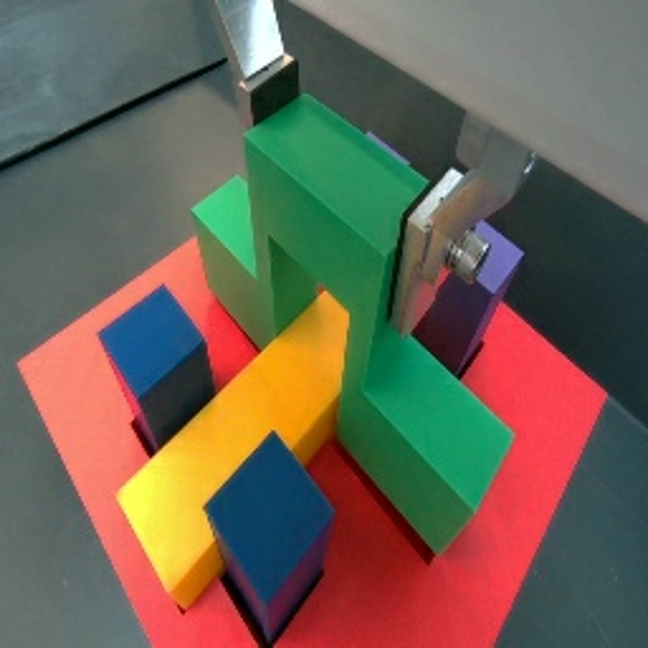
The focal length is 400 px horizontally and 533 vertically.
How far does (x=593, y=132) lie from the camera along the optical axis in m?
0.058

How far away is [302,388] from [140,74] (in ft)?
1.199

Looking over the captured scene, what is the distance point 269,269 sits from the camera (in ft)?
0.520

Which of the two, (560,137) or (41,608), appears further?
(41,608)

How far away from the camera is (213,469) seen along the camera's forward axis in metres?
0.157

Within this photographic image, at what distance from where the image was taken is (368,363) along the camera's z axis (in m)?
0.136

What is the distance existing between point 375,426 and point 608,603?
0.184m

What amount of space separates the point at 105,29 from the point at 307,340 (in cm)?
37.0

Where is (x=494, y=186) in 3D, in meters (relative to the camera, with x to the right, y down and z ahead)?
(0.041, -0.024, 0.090)

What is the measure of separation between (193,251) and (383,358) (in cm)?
15.3

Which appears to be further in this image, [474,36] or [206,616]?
[206,616]

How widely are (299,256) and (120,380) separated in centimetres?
8.4

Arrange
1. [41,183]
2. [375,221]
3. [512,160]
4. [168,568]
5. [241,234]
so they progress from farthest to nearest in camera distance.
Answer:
[41,183] → [241,234] → [168,568] → [375,221] → [512,160]

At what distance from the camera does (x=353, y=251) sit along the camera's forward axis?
0.114 m

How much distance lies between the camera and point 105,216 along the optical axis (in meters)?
0.333

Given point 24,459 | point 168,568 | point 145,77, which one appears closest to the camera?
point 168,568

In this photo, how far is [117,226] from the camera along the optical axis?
0.329m

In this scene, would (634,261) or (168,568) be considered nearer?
(168,568)

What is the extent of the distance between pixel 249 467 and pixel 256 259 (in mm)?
64

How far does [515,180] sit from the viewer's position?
0.087 m

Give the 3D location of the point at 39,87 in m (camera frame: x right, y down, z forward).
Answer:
(-0.258, -0.165, 0.363)

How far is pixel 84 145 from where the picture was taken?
1.230 ft

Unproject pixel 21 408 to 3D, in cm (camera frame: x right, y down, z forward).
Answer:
(-18.8, 4.1, 24.9)
